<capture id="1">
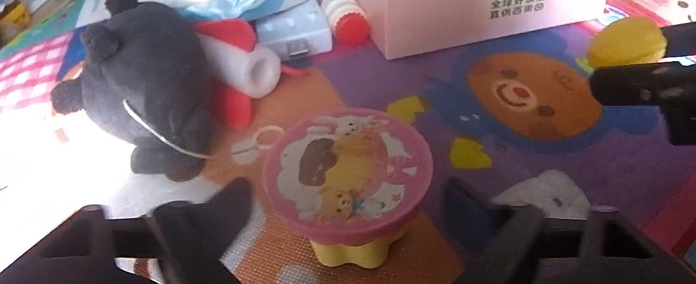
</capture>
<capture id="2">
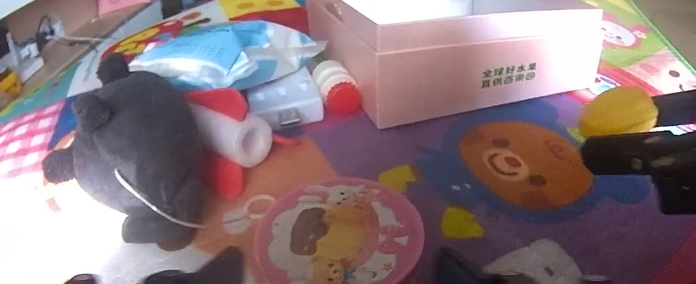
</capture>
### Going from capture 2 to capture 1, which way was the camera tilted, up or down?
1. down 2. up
1. down

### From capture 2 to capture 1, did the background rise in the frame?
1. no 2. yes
2. yes

